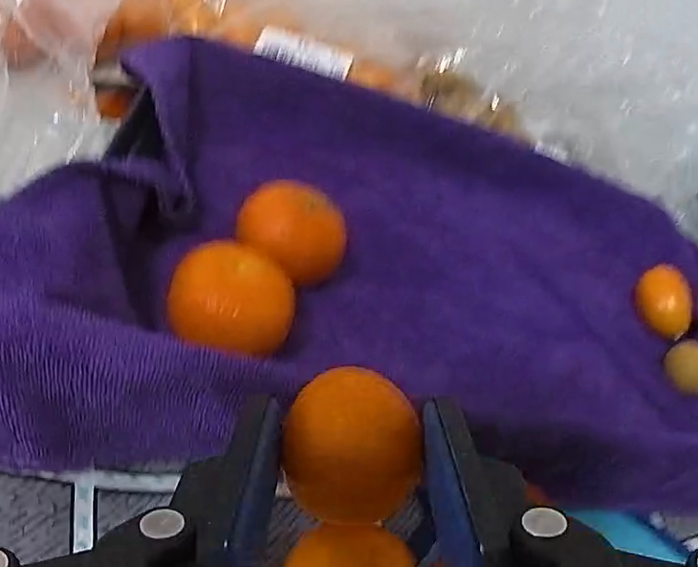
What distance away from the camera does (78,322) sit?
13.2 centimetres

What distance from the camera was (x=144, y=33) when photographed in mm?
311

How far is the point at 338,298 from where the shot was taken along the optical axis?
225 mm

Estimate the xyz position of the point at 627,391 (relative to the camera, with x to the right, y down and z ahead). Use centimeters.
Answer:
(13.0, 5.1, 25.1)

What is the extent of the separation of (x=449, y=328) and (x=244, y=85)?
16.0cm

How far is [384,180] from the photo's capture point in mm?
304

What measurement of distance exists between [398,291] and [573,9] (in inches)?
11.86

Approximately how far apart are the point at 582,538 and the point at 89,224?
0.148 metres

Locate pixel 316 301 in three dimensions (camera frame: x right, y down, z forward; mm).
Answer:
(-12, 7, 219)

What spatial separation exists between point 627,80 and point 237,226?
341 mm

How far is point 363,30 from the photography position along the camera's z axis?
36.2cm

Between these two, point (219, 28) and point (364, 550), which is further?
point (219, 28)

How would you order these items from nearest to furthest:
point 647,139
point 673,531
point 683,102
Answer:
point 673,531, point 683,102, point 647,139

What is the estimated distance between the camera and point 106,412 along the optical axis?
13.7cm

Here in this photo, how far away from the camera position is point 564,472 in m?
0.180

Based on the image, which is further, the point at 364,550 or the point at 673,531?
the point at 673,531

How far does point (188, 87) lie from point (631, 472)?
0.824ft

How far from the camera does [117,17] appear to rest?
295mm

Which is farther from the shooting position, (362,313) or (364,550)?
(362,313)

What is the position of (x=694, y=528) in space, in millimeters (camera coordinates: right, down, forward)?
(149, 108, 208)

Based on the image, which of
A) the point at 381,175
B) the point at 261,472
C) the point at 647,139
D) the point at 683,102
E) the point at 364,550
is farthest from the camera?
the point at 647,139

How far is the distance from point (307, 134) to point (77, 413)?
203mm

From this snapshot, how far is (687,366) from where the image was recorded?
0.257 metres
